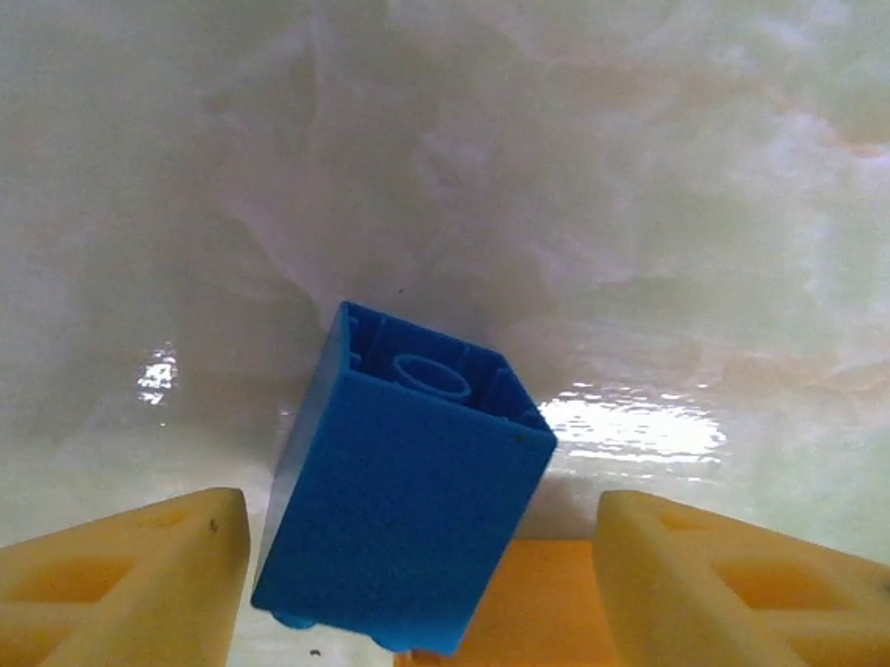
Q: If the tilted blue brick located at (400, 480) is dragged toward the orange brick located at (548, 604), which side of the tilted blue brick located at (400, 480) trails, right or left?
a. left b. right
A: a.
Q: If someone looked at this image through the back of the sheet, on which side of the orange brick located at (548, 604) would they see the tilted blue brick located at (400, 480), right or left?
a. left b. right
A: b.
